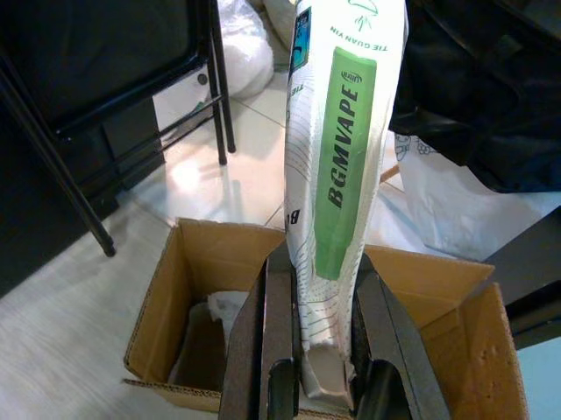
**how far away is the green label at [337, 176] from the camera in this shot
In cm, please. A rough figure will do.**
7 cm

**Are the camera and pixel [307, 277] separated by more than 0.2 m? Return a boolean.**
false

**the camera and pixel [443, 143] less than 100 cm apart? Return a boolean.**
true

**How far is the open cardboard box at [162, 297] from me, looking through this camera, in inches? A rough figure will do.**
18 in

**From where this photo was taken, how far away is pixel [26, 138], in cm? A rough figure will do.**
60 cm

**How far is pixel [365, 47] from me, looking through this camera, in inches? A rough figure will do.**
3 in

